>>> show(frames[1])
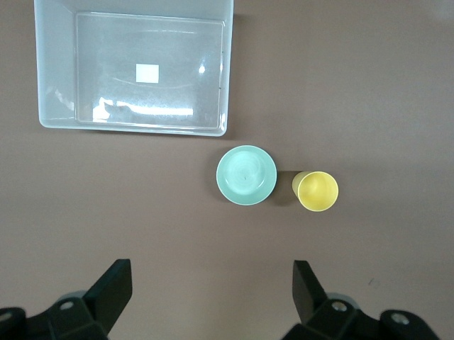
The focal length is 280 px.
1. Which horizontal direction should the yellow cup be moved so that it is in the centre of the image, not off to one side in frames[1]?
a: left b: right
a: left
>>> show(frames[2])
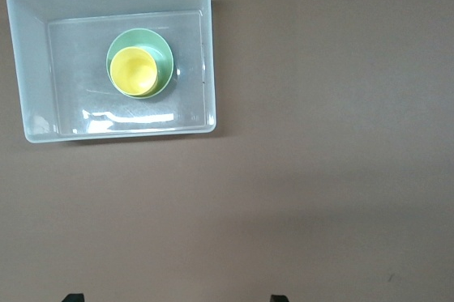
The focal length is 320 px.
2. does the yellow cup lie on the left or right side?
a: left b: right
a: left
